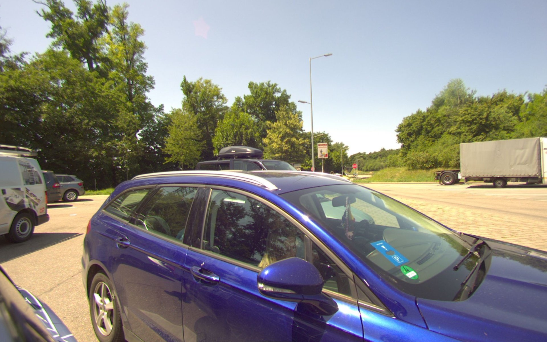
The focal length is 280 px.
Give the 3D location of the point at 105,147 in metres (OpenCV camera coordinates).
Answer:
(-14.43, -1.91, 25.08)

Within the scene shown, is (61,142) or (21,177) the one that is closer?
(21,177)

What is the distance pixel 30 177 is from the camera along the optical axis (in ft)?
22.0

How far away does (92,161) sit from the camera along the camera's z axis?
1166 inches

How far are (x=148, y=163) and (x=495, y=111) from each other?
4572 centimetres

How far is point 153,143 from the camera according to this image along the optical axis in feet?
123

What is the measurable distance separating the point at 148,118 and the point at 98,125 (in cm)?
1546

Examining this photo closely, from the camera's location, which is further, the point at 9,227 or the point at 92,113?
the point at 92,113

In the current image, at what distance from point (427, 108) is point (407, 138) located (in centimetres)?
780

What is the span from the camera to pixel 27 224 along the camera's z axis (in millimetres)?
6535

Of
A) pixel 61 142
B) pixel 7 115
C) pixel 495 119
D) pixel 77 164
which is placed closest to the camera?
pixel 7 115

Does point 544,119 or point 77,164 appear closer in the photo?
point 77,164

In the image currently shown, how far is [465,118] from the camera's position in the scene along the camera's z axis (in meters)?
38.2

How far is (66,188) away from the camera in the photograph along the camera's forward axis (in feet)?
51.7

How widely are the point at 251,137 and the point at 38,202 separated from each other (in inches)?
1132

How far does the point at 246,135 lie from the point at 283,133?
12.1m

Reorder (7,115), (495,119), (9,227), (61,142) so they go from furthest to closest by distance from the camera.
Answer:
1. (495,119)
2. (61,142)
3. (7,115)
4. (9,227)

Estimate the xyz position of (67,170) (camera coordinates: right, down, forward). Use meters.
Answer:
(-19.76, 0.03, 27.88)

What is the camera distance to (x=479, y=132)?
35056 mm

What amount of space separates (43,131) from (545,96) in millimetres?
54048

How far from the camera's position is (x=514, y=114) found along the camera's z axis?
3869cm

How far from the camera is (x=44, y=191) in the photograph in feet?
23.4

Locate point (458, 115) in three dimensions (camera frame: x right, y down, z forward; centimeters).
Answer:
(2935, -818, 4398)
